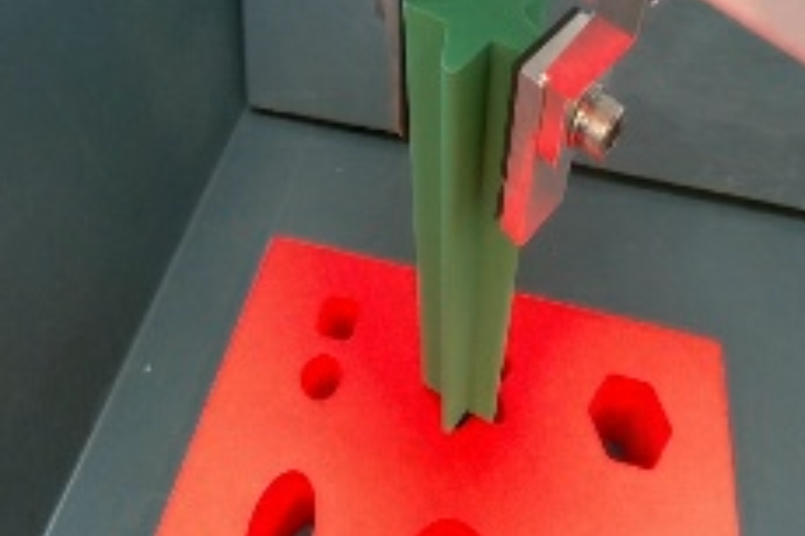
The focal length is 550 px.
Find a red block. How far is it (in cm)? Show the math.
Position in the image: (596, 527)
Endpoints: (183, 472), (729, 472)
Apparent span = 729 − 183 = 546 px
Real span ≈ 23.0 cm
Depth = focal length × real span ÷ apparent span = 550 × 23.0 ÷ 546 = 23.2 cm
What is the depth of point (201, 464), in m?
0.23
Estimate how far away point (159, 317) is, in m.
0.32
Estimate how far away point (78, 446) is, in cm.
28.2
